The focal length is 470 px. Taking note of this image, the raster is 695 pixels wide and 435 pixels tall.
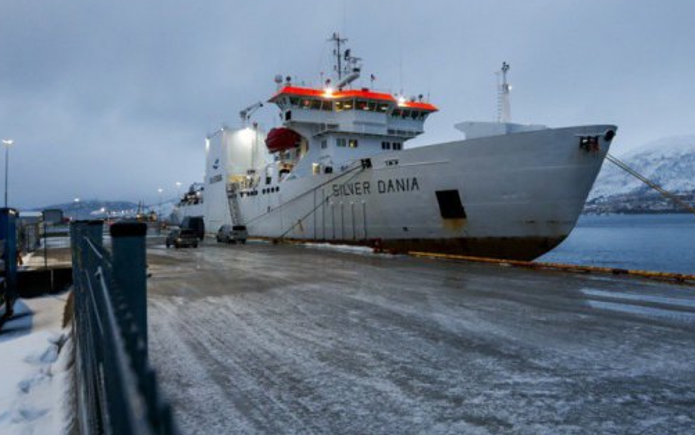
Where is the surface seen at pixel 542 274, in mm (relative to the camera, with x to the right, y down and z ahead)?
(5168, 1503, 12739)

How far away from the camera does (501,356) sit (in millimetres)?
5820

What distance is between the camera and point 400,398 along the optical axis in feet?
15.3

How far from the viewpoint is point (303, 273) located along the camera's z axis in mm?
13675

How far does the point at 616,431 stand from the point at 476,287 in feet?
22.7

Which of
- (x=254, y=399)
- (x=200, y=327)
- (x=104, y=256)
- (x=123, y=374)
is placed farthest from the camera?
(x=200, y=327)

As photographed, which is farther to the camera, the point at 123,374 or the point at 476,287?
the point at 476,287

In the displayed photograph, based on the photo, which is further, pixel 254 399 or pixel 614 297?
pixel 614 297

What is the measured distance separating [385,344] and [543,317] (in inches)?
117

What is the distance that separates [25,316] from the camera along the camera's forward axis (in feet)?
30.5

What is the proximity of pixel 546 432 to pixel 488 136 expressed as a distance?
1398cm

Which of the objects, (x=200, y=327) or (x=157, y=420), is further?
(x=200, y=327)

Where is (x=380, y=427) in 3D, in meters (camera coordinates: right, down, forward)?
(0.27, 1.74, 4.10)

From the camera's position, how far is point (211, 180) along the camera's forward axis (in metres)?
41.5

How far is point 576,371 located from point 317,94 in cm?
2282

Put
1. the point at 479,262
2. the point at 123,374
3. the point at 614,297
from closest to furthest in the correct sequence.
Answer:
the point at 123,374
the point at 614,297
the point at 479,262

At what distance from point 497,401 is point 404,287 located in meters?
6.42

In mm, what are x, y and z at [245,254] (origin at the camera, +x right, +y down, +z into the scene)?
(-4420, 1562, 20755)

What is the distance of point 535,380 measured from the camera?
506 centimetres

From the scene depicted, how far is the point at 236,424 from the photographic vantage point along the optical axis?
417 centimetres

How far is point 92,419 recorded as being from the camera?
306cm

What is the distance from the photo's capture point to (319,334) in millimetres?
6939

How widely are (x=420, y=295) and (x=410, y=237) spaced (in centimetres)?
1028
